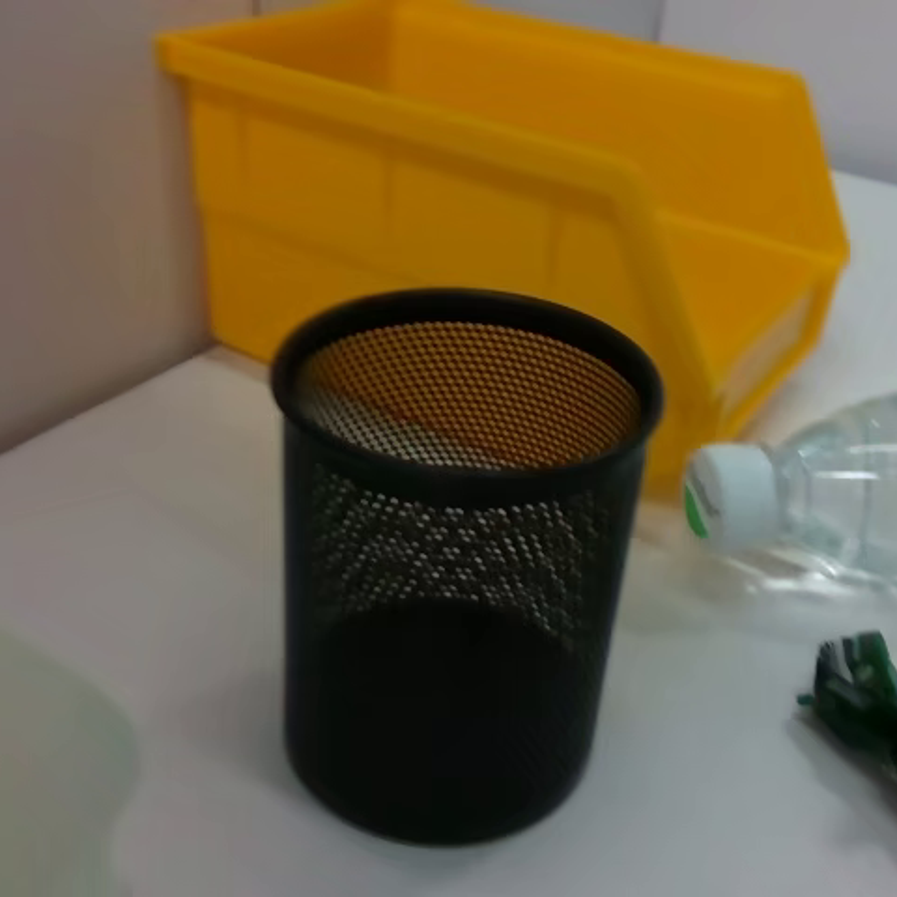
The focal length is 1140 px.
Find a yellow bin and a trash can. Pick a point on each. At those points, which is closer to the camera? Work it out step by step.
Yellow bin: at (389, 144), depth ≈ 36.3 cm
Trash can: at (468, 428), depth ≈ 29.4 cm
Comparison: 29.4 < 36.3
Closer to the camera: trash can
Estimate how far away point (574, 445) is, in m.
0.28
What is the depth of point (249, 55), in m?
0.42
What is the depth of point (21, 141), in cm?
35.7
